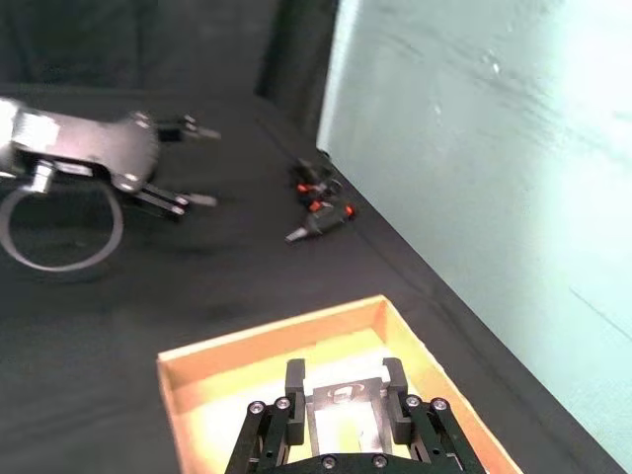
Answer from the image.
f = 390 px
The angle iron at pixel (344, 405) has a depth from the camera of 6.0 inches.
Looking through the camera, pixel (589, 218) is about 22.0 inches away.
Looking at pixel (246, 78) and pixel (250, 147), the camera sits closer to pixel (250, 147).
